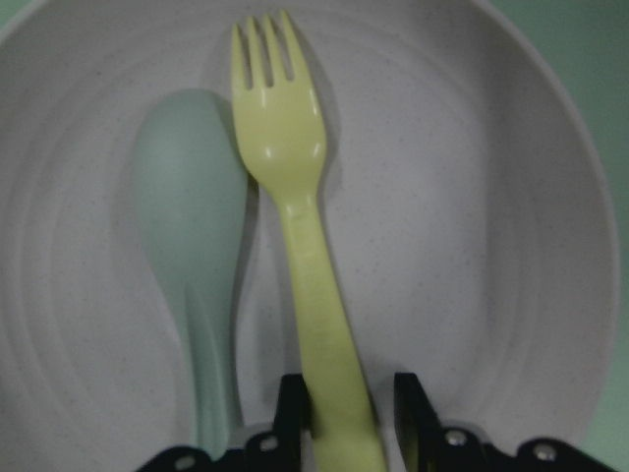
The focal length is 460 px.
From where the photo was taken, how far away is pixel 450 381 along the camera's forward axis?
5.81 inches

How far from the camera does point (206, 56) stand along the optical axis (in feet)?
0.45

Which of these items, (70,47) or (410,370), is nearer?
(70,47)

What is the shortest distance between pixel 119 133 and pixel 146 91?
0.049ft

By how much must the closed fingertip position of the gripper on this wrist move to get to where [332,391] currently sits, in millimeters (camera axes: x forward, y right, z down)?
(-15, -7, -9)

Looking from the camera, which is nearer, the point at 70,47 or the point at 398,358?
the point at 70,47

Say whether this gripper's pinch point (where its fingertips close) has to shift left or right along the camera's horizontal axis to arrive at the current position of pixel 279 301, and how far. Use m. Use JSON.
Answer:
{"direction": "left", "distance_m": 0.024}

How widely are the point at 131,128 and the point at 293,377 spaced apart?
3.72 inches

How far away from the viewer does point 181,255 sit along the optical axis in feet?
0.43

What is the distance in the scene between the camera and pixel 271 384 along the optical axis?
0.15 metres

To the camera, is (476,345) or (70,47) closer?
(70,47)

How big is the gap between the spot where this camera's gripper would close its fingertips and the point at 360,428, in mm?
16

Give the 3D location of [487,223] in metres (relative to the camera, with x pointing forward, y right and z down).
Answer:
(0.141, 0.053, -0.004)

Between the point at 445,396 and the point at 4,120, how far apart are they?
15.5 centimetres

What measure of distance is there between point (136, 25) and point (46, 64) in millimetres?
26

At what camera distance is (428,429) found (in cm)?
12.0

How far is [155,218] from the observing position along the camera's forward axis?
13.1cm

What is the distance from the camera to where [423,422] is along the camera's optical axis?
124 millimetres

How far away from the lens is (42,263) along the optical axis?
14.1 cm

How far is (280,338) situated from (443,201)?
6.8cm

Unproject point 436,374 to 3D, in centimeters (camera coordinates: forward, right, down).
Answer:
(14.8, 3.9, 4.4)

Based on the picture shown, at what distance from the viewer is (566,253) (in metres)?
0.13

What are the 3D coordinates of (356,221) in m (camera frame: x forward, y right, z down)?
(0.144, 0.013, -0.005)

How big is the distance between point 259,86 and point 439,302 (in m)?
0.09
